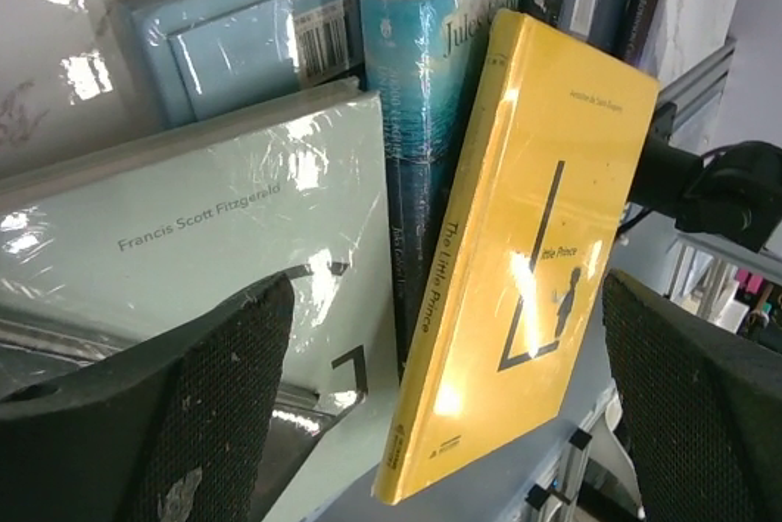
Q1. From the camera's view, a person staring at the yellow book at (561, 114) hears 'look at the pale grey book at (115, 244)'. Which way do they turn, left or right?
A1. left

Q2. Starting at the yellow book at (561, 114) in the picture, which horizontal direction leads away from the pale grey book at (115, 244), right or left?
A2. right

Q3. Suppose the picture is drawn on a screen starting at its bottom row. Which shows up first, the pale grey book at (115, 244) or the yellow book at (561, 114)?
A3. the pale grey book

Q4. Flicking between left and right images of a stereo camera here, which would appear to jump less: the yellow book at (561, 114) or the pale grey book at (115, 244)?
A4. the yellow book

